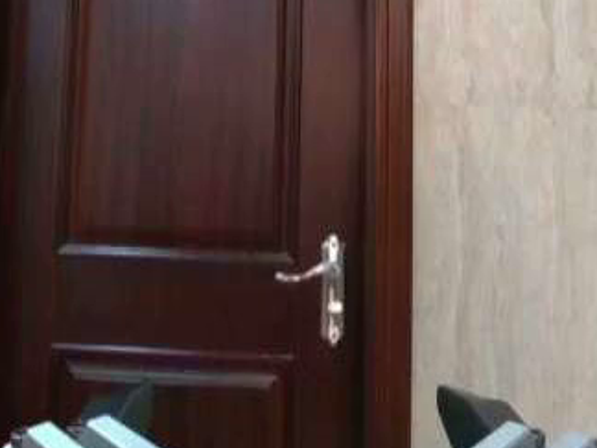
the spot at pixel [201, 15] distance from viewpoint (centimeters)	115.0
lens-to-spot at pixel [174, 141] distance (centimeters)	113.4
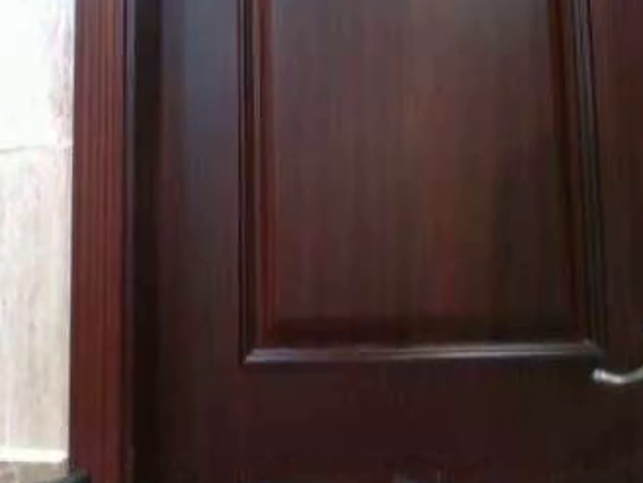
the spot at pixel [229, 4] distance from viewpoint (centimeters)	91.3
lens-to-spot at pixel [258, 282] distance (centimeters)	86.1
